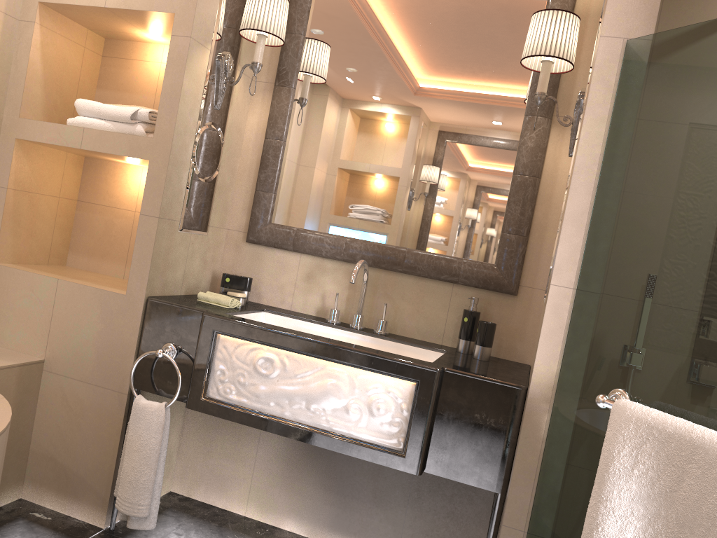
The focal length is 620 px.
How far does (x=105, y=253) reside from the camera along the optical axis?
2694mm

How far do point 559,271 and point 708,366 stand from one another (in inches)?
101

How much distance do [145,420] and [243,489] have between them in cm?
64

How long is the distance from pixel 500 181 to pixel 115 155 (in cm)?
144

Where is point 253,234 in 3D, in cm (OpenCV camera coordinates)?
(-44, -14, 259)

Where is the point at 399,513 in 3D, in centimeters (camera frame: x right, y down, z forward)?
(16, 92, 235)

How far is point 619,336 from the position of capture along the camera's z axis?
12.1 ft

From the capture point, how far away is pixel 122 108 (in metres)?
2.28

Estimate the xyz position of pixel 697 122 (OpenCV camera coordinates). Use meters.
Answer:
(2.11, -0.91, 3.86)

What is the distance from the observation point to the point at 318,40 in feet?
8.34

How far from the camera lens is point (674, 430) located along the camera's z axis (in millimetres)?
1193

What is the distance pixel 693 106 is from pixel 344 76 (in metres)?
2.55

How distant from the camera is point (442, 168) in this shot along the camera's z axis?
2388mm

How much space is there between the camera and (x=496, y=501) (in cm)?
185

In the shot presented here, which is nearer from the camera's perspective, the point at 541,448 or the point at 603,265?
the point at 541,448

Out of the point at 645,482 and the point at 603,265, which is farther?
the point at 603,265

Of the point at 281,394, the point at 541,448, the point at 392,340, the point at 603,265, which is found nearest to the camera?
the point at 541,448

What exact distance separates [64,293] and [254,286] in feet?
2.39

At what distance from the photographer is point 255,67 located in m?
2.34

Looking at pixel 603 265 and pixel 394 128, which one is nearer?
pixel 394 128

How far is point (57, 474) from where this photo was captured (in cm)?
229

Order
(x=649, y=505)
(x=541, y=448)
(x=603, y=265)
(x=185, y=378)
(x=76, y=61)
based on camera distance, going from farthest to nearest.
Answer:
(x=603, y=265) → (x=76, y=61) → (x=185, y=378) → (x=541, y=448) → (x=649, y=505)

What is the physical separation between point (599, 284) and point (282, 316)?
202cm
